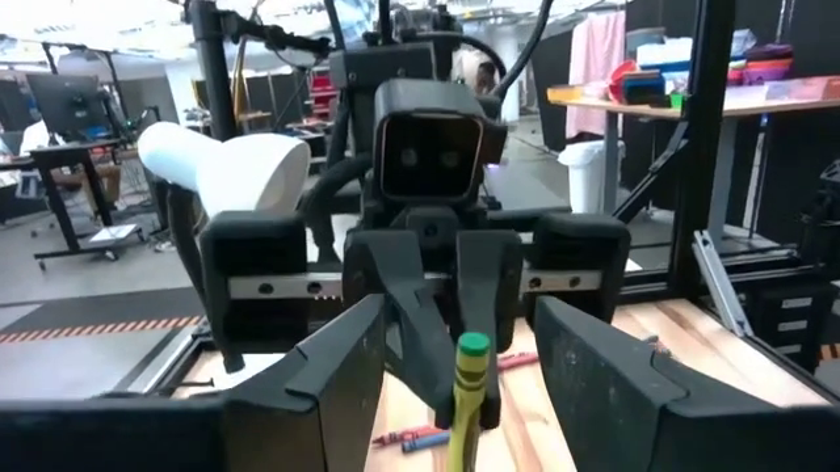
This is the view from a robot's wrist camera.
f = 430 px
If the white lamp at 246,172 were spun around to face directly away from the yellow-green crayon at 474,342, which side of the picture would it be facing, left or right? left
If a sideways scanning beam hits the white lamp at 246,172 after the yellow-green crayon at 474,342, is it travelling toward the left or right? left
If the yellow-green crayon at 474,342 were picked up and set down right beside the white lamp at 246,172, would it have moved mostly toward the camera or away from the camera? away from the camera
